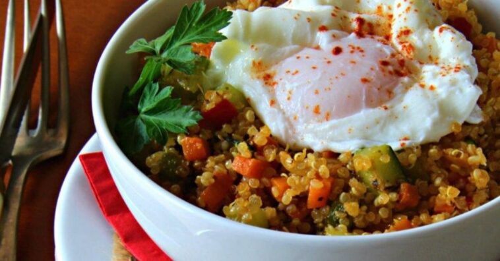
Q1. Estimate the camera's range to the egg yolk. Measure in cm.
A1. 34.1

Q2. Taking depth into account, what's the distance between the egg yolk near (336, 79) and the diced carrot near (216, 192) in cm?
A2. 5.9

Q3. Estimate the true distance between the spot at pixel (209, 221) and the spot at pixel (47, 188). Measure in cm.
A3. 15.1

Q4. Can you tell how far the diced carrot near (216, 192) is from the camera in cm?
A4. 31.6

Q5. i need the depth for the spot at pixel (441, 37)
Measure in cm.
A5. 34.7

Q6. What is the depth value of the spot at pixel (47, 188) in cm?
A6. 42.0

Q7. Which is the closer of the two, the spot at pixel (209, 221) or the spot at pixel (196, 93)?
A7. spot at pixel (209, 221)

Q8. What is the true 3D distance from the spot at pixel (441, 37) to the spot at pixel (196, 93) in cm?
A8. 8.6

